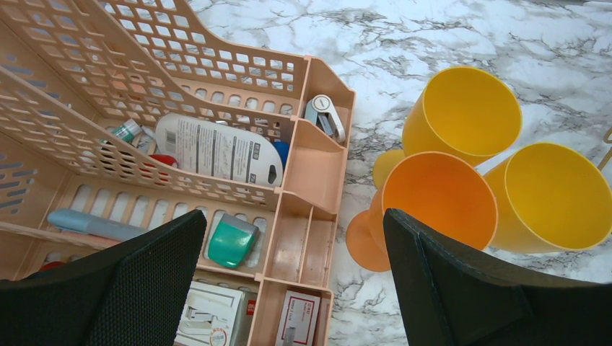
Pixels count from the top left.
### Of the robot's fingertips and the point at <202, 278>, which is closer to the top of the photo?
The robot's fingertips are nearer the top of the photo than the point at <202, 278>.

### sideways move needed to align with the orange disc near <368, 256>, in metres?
I'd say 0.077 metres to the right.

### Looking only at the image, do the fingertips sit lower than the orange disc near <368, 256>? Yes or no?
No.

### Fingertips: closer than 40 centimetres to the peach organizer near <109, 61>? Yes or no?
yes

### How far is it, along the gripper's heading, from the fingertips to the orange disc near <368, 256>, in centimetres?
Roughly 8.2 centimetres.

